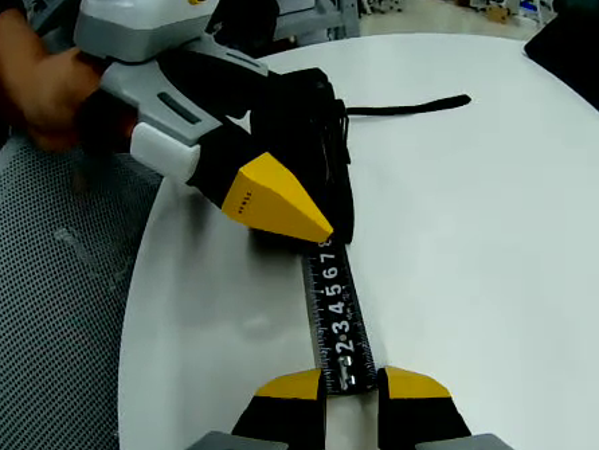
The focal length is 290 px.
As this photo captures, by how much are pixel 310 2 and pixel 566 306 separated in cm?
126.3

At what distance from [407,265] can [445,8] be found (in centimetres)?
429.4

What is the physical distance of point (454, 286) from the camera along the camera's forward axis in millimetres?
132

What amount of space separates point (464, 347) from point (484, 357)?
12 millimetres

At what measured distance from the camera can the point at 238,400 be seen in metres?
0.128

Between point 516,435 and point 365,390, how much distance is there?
0.083 m

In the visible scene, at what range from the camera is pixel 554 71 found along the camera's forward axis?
23.9cm

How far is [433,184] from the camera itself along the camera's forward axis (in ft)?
0.591

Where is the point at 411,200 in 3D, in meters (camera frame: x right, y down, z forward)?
(0.073, -0.016, 0.177)

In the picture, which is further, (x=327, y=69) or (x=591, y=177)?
(x=327, y=69)

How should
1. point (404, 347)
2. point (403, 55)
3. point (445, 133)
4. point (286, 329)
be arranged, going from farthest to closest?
point (403, 55), point (445, 133), point (286, 329), point (404, 347)

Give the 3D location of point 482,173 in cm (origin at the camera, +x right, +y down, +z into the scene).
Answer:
(13.1, -3.8, 17.3)

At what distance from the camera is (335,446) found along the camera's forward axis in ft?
0.340

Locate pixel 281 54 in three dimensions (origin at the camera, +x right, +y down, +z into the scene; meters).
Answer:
(-0.045, -0.303, 0.446)

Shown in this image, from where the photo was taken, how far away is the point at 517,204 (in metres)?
0.148

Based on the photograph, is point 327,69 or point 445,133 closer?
point 445,133

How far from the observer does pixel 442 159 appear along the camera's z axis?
0.193 m

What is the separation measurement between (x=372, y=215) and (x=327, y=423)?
5.00 inches

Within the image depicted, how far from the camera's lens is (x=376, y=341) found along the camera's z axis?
13.0 centimetres

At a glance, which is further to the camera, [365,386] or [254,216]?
[254,216]

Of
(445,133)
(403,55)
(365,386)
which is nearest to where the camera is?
(365,386)

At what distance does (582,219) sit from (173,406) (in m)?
0.292

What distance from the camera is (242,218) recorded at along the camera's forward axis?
0.129 meters
